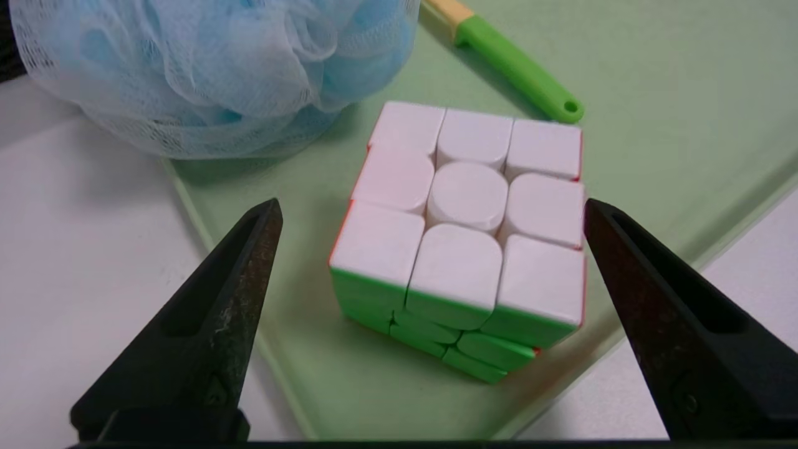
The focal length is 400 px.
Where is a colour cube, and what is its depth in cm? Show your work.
Pixel: (458, 256)
Endpoints: (341, 228), (584, 261)
Size in pixels = sqrt((584 - 341)^2 + (261 - 228)^2) = 245 px
Physical size: about 5.6 cm
Depth = focal length * physical size / size in pixels = 400 * 5.6 / 245 = 9.1 cm
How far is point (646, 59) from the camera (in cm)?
20.2
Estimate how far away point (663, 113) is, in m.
0.18
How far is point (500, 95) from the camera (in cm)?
19.1
